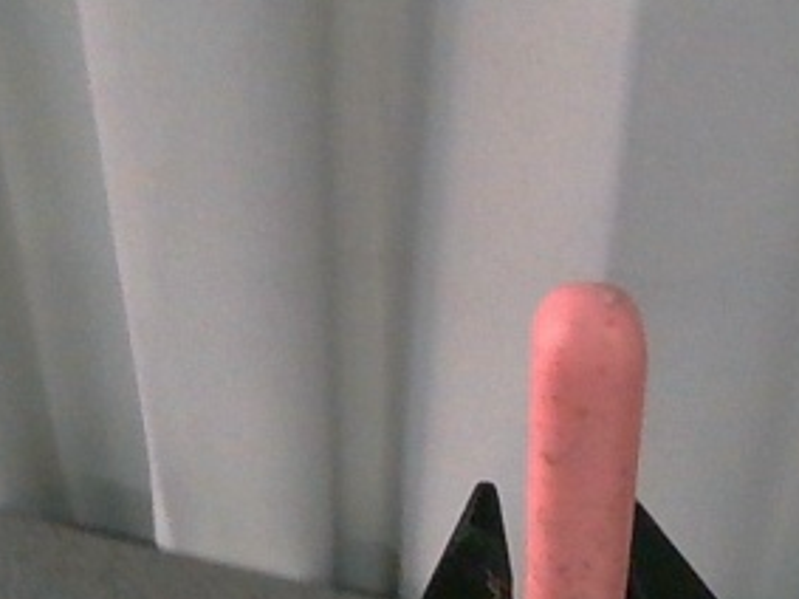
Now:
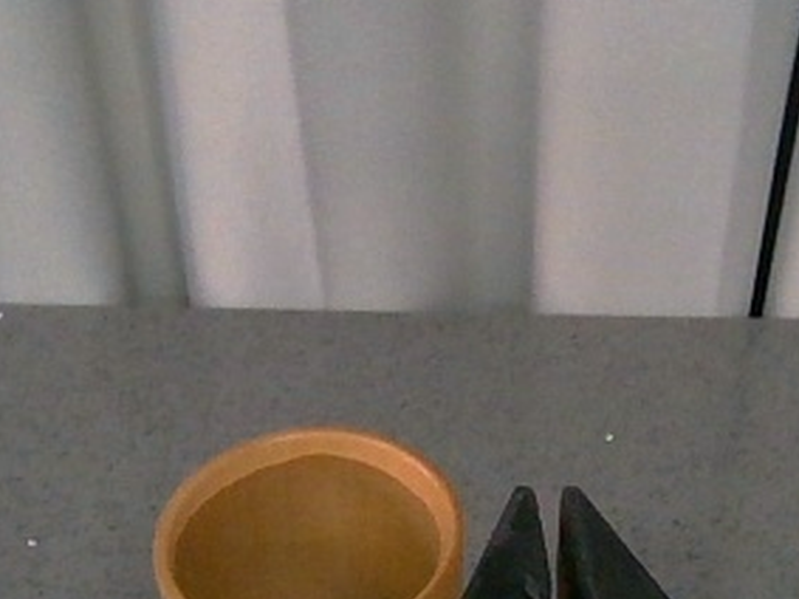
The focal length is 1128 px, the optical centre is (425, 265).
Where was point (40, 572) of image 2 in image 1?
out of view
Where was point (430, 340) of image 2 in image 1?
out of view
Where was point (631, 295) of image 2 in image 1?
out of view
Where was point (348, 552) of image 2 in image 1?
out of view
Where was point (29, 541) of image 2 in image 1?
out of view
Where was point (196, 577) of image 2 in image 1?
out of view
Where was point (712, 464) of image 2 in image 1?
out of view
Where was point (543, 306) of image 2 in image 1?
out of view
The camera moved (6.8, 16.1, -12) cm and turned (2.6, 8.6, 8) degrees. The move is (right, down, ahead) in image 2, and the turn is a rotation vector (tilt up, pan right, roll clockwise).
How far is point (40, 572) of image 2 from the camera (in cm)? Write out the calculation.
Same point in image 1: out of view, so can't triangulate
Estimated depth ≈ 45.7 cm
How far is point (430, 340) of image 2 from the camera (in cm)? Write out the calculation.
Same point in image 1: out of view, so can't triangulate
Estimated depth ≈ 59.6 cm
